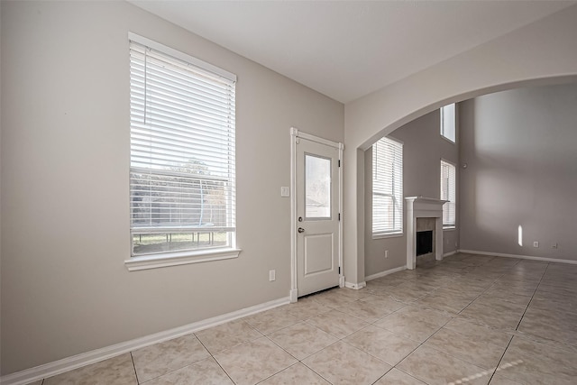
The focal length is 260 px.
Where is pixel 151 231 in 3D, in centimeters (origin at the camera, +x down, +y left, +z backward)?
(34, 120, -225)

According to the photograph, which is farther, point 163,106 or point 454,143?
point 454,143

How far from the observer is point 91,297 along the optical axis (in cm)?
197

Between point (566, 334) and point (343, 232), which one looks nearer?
point (566, 334)

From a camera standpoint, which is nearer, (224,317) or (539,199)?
(224,317)

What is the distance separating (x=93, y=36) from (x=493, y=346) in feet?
13.6

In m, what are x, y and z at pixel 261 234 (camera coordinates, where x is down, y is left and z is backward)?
(0.50, 0.31, -3.03)

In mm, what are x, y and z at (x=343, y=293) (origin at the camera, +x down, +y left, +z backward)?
(1422, -781, -3652)

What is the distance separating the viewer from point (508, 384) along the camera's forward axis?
5.73 feet

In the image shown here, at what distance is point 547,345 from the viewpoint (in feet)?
7.34

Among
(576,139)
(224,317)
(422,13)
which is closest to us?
(422,13)

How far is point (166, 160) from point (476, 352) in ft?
10.2

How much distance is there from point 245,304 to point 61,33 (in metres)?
2.84

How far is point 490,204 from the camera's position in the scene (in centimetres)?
690

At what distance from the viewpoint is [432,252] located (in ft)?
20.0

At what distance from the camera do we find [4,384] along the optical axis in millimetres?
1662

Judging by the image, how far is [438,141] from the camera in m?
6.30

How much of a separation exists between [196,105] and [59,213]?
1432 millimetres

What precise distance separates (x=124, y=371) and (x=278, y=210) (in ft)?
6.55

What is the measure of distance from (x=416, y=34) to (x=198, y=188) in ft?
8.58

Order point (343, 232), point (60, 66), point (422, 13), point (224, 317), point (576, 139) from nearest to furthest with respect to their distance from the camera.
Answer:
point (60, 66) < point (422, 13) < point (224, 317) < point (343, 232) < point (576, 139)

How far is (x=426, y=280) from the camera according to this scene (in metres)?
4.32

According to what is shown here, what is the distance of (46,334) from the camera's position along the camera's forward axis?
180 cm
